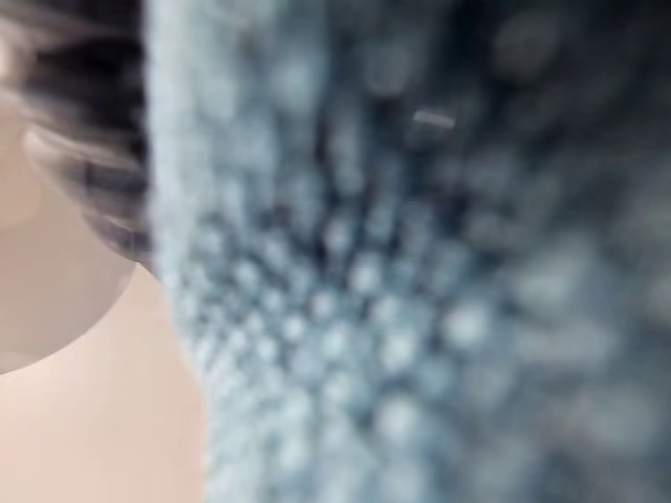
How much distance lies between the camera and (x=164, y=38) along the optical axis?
0.04 meters

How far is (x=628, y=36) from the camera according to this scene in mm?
29

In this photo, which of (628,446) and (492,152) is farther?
(628,446)

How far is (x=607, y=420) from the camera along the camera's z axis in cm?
6.3

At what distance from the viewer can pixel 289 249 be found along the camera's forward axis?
4.4 cm

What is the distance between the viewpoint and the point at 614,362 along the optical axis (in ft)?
0.10

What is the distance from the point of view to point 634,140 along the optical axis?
1.18 inches

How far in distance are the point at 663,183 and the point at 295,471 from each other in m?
0.05

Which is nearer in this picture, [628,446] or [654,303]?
[654,303]

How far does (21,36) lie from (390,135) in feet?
0.16

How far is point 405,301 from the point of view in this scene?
3.9cm

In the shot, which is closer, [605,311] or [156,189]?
[605,311]

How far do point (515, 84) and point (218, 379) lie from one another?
5.9 cm

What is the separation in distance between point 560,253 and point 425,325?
0.053 ft

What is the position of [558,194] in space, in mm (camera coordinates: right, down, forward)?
(24, -7, 33)

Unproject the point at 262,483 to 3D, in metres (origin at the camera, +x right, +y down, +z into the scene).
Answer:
(-0.009, 0.030, 0.043)

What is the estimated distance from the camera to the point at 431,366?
0.123 feet

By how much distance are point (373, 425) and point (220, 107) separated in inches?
1.78

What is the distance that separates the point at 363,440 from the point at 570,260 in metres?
0.03

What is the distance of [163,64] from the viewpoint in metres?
0.04

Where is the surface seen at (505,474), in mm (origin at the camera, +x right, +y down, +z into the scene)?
(28, 33, 50)
